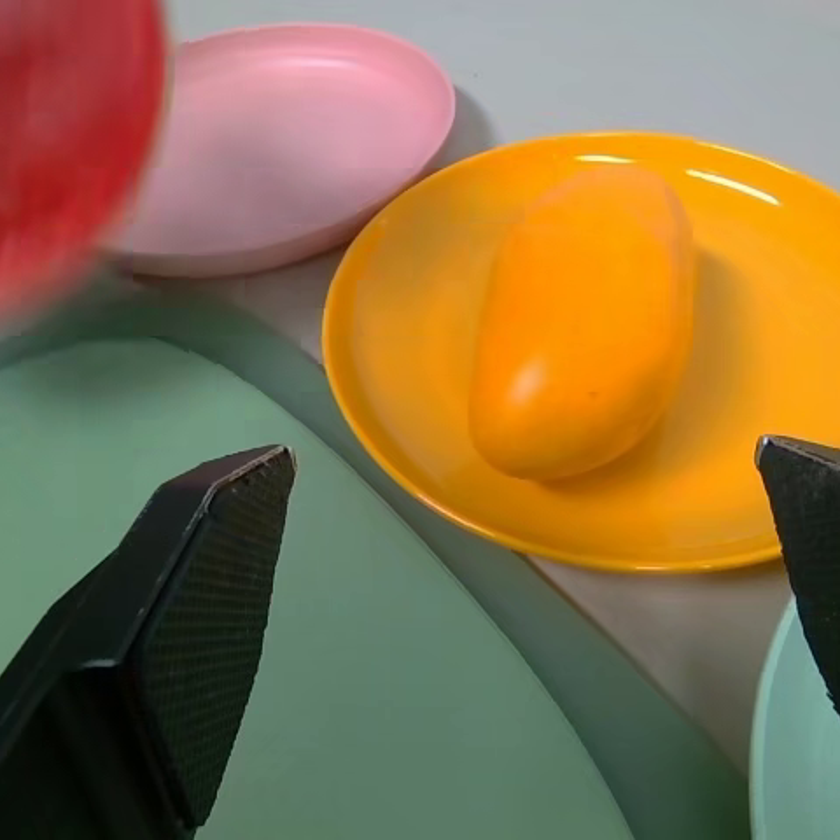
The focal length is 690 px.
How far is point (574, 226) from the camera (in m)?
0.20
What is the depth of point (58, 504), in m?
0.21
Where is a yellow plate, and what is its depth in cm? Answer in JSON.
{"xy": [819, 333], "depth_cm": 22.8}
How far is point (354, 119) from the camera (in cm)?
34.1
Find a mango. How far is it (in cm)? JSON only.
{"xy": [585, 315], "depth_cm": 17.9}
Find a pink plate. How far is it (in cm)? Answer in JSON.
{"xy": [305, 139], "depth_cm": 33.5}
